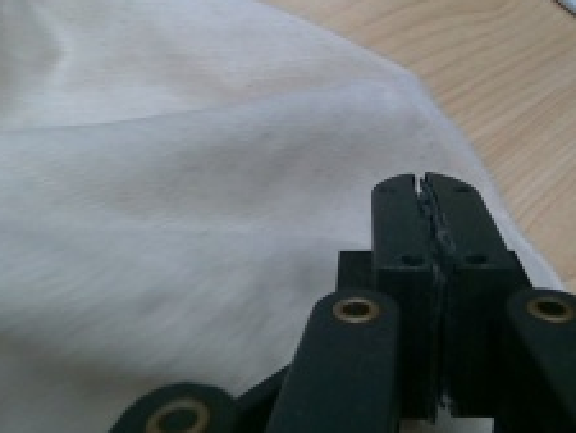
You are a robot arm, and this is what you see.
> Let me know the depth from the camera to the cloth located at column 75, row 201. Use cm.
17.0
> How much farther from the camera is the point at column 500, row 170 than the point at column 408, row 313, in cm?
10.9
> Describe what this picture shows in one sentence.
A black gripper with its jaws closed is positioned over a pale, rumpled cloth lying on a light wood-grain surface.
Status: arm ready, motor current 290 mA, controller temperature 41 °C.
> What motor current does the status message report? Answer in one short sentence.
The motor current is 290 mA.
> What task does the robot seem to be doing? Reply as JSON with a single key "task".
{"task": "handling or folding a piece of fabric"}
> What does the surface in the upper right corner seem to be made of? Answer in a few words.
Light wood or wood-look laminate
